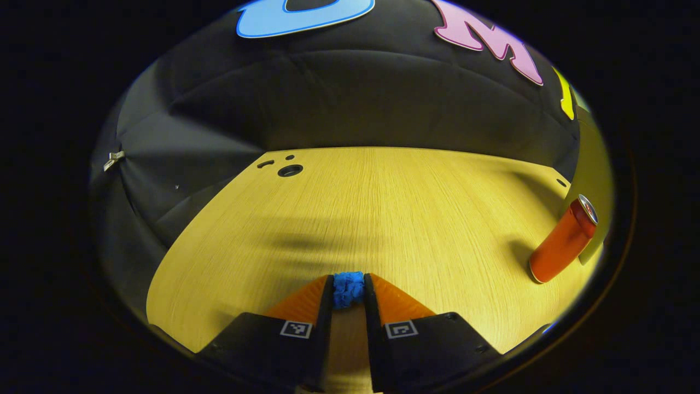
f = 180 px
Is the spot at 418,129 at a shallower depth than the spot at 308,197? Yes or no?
No
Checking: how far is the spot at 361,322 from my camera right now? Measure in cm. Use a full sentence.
From where the picture was taken, the spot at 361,322 is about 11.3 cm away.
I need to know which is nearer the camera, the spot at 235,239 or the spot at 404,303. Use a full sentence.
Looking at the spot at 235,239 and the spot at 404,303, what sits nearer the lens is the spot at 404,303.
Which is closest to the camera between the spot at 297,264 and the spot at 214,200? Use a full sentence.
Checking the spot at 297,264 against the spot at 214,200, the one with less depth is the spot at 297,264.
